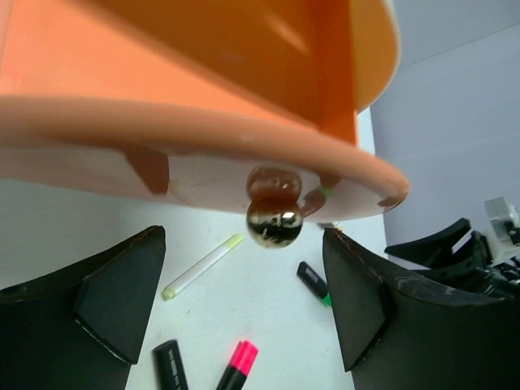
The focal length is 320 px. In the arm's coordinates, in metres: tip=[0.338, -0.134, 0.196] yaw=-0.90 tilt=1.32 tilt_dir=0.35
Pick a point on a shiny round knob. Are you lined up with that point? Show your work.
Shiny round knob: at (275, 223)
Spot straight below the gripper: (242, 233)
Gap right in the picture ≈ -0.014 m (as if seen from straight overhead; perspective puts the point's pixel right of the landing spot)
Gap up in the picture ≈ 0.000 m
Picture right, in the arm's axes = (cos(yaw), sin(yaw)) = (cos(-0.90), sin(-0.90)) = (0.622, -0.783)
Picture up, in the arm's axes = (-sin(yaw), cos(yaw)) = (0.783, 0.622)
Move = gap right × picture right + gap up × picture up = -0.014 × (0.622, -0.783) + 0.000 × (0.783, 0.622) = (-0.009, 0.011) m
Target = tip + move = (0.338, -0.134) + (-0.009, 0.011) = (0.329, -0.123) m
Distance to move = √((-0.009)² + 0.011²) = 0.014 m
Lined up (within 0.02 m)? 0.014 < 0.02, so yes
